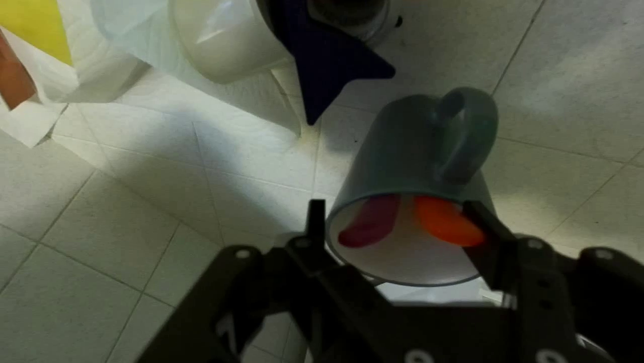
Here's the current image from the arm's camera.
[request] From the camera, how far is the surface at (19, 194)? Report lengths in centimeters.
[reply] 34.3 centimeters
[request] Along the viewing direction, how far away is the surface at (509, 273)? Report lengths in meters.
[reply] 0.114 meters
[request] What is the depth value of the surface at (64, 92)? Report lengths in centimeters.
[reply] 24.6 centimeters
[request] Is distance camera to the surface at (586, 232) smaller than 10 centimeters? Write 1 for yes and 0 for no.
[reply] 0
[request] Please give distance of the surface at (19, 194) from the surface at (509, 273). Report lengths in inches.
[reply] 16.2 inches
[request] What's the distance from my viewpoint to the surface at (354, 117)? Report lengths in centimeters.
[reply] 27.2 centimeters
